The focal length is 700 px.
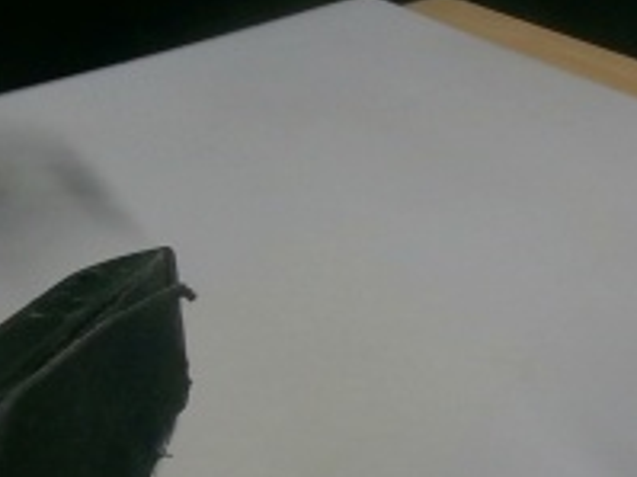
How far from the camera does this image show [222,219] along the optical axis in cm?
41.1

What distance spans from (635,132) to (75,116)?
1.320 feet

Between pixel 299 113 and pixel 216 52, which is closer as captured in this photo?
pixel 299 113

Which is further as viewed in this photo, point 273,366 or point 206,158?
point 206,158

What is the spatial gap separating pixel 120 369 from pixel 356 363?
233 mm

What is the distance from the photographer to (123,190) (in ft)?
1.484

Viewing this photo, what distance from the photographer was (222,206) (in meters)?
0.424

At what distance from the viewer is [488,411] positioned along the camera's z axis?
0.271 metres

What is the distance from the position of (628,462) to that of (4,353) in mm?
232

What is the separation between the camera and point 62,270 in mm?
392

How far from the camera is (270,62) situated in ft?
1.969

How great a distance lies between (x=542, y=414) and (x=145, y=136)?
1.153ft

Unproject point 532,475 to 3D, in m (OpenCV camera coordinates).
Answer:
(0.078, 0.086, 0.243)

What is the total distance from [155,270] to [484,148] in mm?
378

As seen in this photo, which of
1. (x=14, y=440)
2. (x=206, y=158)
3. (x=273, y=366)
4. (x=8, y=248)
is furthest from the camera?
(x=206, y=158)

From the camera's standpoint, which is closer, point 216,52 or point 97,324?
point 97,324

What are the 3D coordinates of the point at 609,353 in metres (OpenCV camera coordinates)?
(0.125, 0.050, 0.282)

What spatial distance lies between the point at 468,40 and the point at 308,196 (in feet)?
0.871

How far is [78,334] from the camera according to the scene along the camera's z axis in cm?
7.3

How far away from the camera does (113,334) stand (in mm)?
77

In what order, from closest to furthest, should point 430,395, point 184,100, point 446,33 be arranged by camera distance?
point 430,395 < point 184,100 < point 446,33

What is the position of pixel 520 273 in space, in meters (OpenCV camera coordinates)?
(0.100, 0.018, 0.334)

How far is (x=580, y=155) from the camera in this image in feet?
1.367
